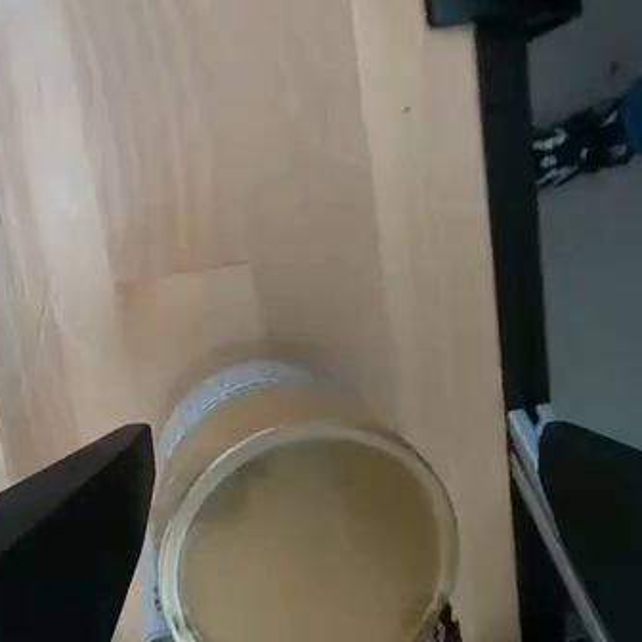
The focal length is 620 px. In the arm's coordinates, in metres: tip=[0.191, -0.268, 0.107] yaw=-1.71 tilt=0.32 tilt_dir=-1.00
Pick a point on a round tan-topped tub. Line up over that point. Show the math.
Round tan-topped tub: pixel (310, 530)
Where the gripper would land: (339, 456)
Gap right in the image: about -0.005 m
Gap up in the image: about -0.014 m
Image right, in the arm's axes = (cos(yaw), sin(yaw)) = (cos(-1.71), sin(-1.71)) = (-0.139, -0.990)
Image up, in the arm's axes = (-sin(yaw), cos(yaw)) = (0.990, -0.139)
Move = gap right * image right + gap up * image up = -0.005 * (-0.139, -0.990) + (-0.014) * (0.990, -0.139) = (-0.013, 0.007) m
Goal = tip + move = (0.191, -0.268) + (-0.013, 0.007) = (0.178, -0.261) m
Length of the move = sqrt((-0.013)^2 + 0.007^2) = 0.015 m
Lined up already (within 0.02 m)? 0.015 < 0.02, so yes
